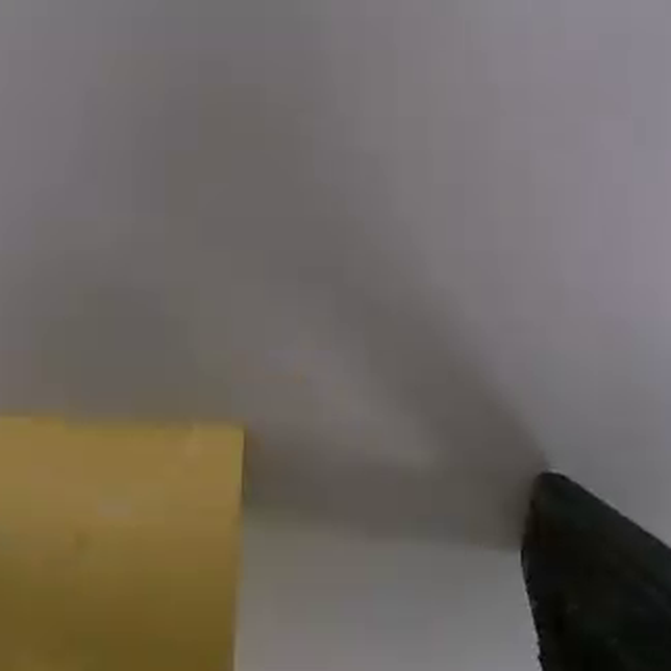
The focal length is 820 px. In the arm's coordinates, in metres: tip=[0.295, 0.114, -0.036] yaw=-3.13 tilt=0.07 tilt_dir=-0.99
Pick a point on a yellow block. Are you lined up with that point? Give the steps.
Yellow block: at (86, 544)
Going straight down, the gripper lands at: (239, 525)
Offset right in the image ≈ -0.015 m
Offset up in the image ≈ 0.008 m, ignoring height (the point only appears below the landing spot because of the viewpoint)
Image right, in the arm's axes = (cos(yaw), sin(yaw)) = (cos(-3.13), sin(-3.13)) = (-1.000, -0.012)
Image up, in the arm's axes = (-sin(yaw), cos(yaw)) = (0.012, -1.000)
Move = offset right × image right + offset up × image up = -0.015 × (-1.000, -0.012) + 0.008 × (0.012, -1.000) = (0.015, -0.008) m
Goal = tip + move = (0.295, 0.114) + (0.015, -0.008) = (0.310, 0.106) m
Length of the move = √(0.015² + (-0.008)²) = 0.017 m
Lined up (within 0.02 m)? 0.017 < 0.02, so yes
